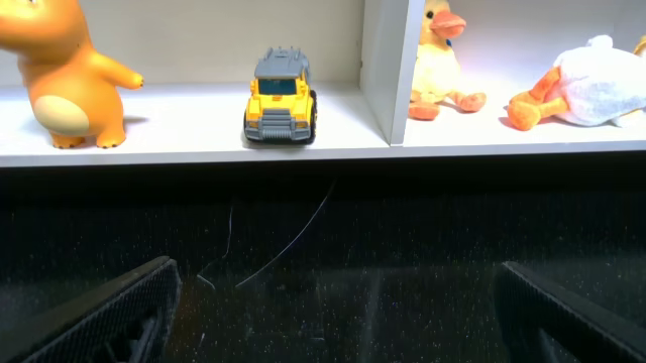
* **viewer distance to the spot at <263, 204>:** 386 millimetres
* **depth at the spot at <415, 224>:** 359 millimetres
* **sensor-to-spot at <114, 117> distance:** 293 millimetres
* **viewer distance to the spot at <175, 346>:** 238 millimetres
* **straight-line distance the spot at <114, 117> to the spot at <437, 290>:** 326 millimetres
